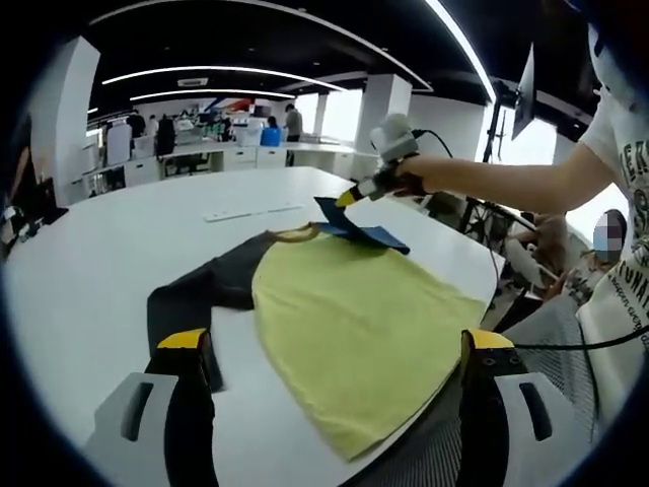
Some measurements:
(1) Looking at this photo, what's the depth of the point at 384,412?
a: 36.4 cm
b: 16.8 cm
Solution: b
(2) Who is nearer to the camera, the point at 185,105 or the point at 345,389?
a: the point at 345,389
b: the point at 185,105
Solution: a
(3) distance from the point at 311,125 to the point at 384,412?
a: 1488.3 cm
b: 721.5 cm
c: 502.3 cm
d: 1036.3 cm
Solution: b
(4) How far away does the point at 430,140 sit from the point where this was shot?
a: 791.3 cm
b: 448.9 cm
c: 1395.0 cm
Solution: b
